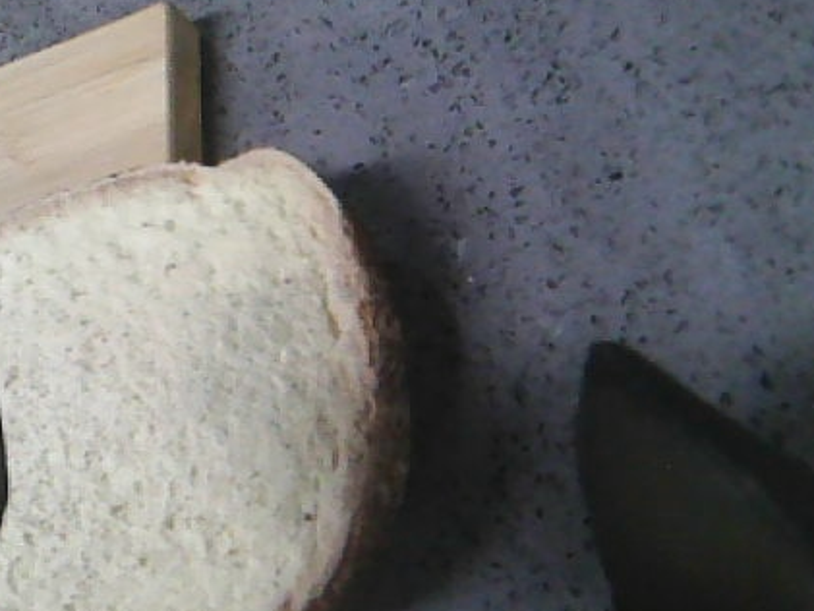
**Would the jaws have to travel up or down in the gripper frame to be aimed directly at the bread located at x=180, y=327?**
down

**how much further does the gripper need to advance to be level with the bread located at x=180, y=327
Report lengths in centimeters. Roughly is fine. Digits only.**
7

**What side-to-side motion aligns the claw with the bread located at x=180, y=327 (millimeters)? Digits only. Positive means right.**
-24

